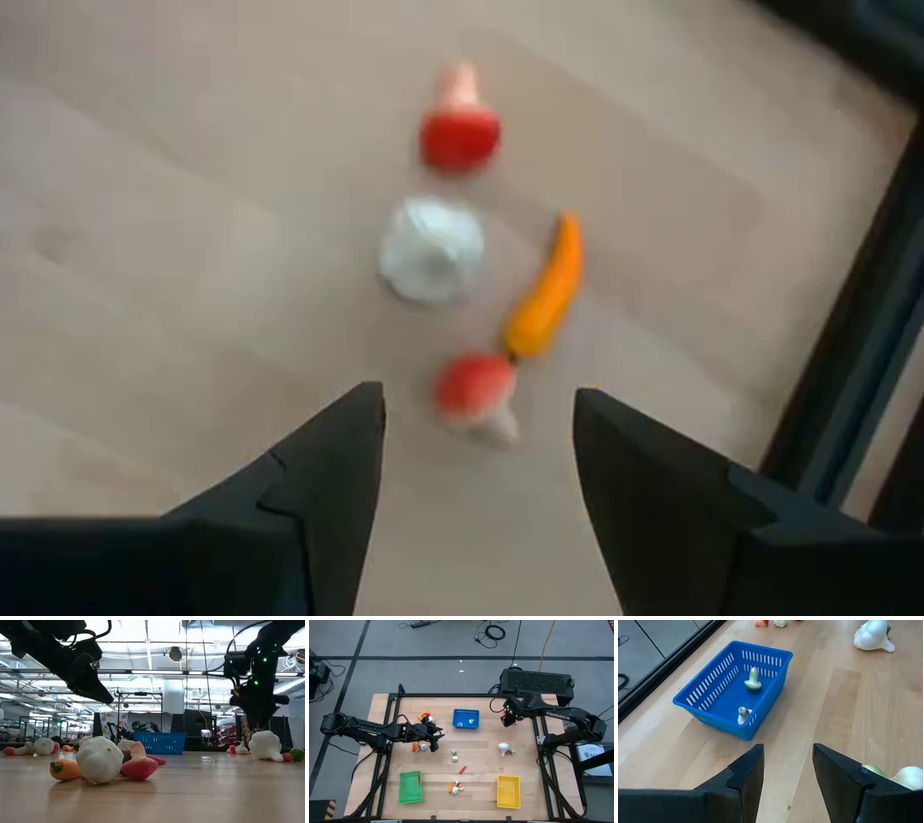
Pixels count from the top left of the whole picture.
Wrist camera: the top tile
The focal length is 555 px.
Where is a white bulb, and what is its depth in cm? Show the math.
Position in the image: (429, 250)
Edge pixels: (418, 301), (447, 201)
Span in pixels = sqrt((447 - 418)**2 + (301 - 201)**2) = 104 px
Real span ~ 3.5 cm
Depth = focal length * real span / span in pixels = 555 * 3.5 / 104 = 18.7 cm
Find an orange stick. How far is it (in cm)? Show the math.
Position in the image: (548, 289)
Edge pixels: (515, 360), (579, 231)
Span in pixels = sqrt((579 - 515)**2 + (360 - 231)**2) = 144 px
Real span ~ 5.3 cm
Depth = focal length * real span / span in pixels = 555 * 5.3 / 144 = 20.4 cm
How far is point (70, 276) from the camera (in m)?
0.180
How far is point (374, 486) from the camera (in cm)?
9.3
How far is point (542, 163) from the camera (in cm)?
20.3
